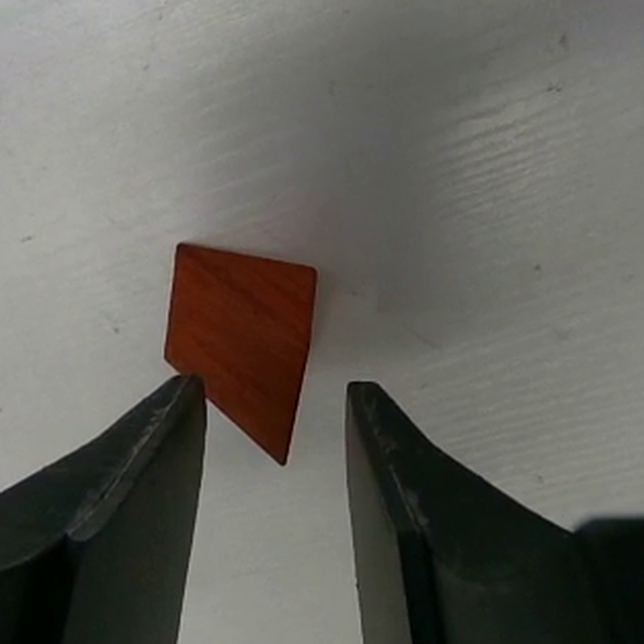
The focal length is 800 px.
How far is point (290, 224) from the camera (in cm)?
15.8
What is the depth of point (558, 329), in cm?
16.6
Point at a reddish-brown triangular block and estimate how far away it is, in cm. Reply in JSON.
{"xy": [240, 310], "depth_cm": 16.2}
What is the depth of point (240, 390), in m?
0.168
